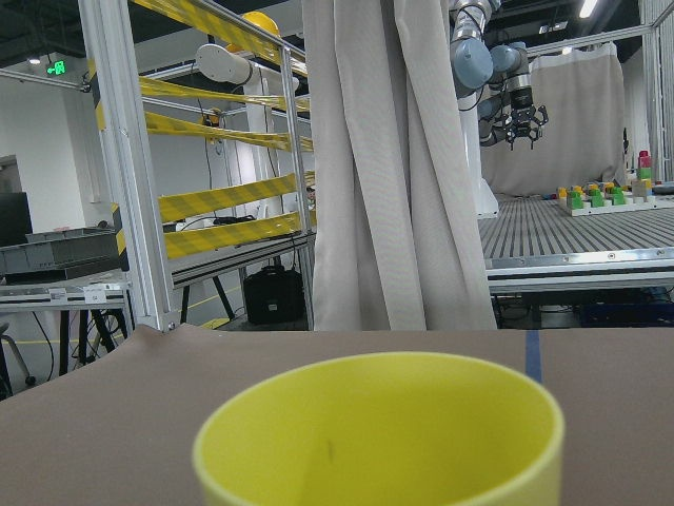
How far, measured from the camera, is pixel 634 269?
0.928 m

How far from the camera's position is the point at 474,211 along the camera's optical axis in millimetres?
944

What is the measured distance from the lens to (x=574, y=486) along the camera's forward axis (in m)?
0.213

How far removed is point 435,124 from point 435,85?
0.074 meters

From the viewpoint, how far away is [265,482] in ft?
0.413

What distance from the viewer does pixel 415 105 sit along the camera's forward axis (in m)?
0.964

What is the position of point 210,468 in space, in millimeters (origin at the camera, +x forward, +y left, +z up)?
(104, 27, -45)

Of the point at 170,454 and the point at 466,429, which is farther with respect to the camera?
the point at 170,454

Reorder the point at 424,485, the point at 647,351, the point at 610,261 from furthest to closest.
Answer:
the point at 610,261, the point at 647,351, the point at 424,485

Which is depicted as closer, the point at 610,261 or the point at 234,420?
the point at 234,420

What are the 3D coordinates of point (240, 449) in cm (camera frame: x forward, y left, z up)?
(12.1, 2.4, -4.8)

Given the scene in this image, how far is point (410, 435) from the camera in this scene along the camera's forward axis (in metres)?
0.147

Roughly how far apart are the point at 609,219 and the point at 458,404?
1529mm

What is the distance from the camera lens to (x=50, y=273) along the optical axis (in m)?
1.624

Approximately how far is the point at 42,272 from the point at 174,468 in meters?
1.628

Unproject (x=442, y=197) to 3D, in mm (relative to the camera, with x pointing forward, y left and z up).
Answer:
(943, -203, 112)

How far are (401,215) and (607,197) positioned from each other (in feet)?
3.727

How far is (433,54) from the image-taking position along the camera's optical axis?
3.080 feet

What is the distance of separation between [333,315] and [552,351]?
699 mm

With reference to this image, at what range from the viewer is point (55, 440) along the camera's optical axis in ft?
1.055

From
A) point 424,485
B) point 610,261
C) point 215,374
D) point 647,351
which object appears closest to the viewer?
point 424,485

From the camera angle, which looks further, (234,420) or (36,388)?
(36,388)

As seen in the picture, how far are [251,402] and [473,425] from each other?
61 millimetres
